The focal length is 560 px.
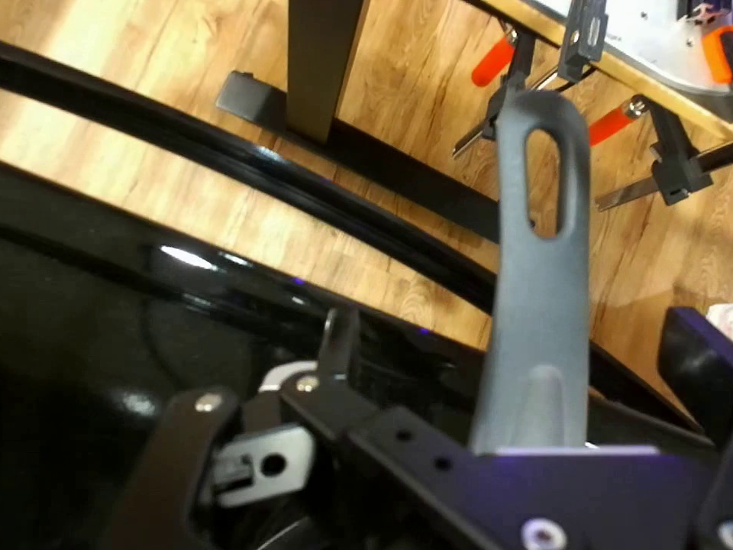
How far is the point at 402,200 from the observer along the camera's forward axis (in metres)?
1.190

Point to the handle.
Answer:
[542,328]

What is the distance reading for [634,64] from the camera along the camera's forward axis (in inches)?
15.36

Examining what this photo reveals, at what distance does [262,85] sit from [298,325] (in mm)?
955

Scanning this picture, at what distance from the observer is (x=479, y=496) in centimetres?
7.4

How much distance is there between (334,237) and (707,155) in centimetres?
81.6

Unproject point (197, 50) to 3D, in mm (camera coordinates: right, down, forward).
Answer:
(-340, -454, 1163)

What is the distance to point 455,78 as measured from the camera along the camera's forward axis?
1.238 meters

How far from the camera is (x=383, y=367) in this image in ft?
0.814

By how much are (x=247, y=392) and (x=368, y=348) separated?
5.4 centimetres

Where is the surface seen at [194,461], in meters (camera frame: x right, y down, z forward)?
(-0.028, 0.030, 0.093)

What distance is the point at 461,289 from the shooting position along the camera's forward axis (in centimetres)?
33.4

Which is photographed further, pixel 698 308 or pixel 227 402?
pixel 698 308

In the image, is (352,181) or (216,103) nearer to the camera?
(216,103)

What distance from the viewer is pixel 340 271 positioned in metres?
1.178

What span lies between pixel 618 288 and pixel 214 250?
1.217 metres

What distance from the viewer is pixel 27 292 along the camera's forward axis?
230mm

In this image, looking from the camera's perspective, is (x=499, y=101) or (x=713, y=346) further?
(x=499, y=101)
